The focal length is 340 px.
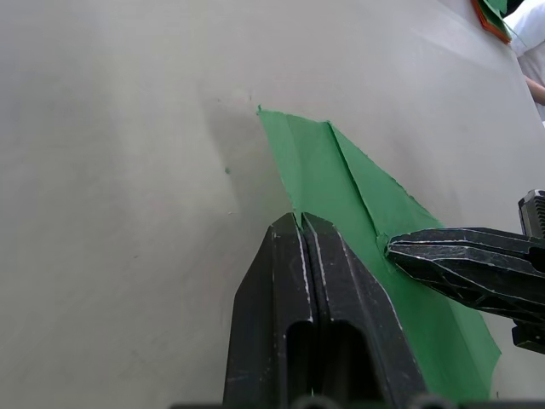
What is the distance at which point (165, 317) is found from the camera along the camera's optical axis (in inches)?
3.75

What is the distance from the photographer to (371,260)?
0.467 feet

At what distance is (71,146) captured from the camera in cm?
9.4

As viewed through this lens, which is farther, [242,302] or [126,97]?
[126,97]

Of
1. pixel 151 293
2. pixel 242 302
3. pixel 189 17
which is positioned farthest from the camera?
pixel 189 17

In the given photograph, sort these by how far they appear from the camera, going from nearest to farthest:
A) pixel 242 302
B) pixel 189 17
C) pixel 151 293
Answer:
1. pixel 242 302
2. pixel 151 293
3. pixel 189 17

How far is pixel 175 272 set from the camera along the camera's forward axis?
10.1cm

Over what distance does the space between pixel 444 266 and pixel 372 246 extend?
0.095ft

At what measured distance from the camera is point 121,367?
0.085 metres

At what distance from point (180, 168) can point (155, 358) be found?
5.8 cm

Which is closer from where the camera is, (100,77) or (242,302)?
(242,302)

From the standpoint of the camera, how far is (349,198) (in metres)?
0.142

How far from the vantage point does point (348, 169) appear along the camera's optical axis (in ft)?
0.485

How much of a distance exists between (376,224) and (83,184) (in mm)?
115

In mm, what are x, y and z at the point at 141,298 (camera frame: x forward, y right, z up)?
(93, -37, -27)

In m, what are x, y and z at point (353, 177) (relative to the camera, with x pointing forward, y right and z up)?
(0.148, 0.036, 0.011)

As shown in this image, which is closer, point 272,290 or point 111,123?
point 272,290

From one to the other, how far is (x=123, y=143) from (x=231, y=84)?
55mm

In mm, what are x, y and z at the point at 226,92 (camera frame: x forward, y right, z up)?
(135, -19, 45)

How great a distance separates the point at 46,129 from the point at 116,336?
59 millimetres

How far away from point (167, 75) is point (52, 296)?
0.081 m

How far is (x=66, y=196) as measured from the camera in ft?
0.292

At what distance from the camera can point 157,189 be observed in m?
0.104
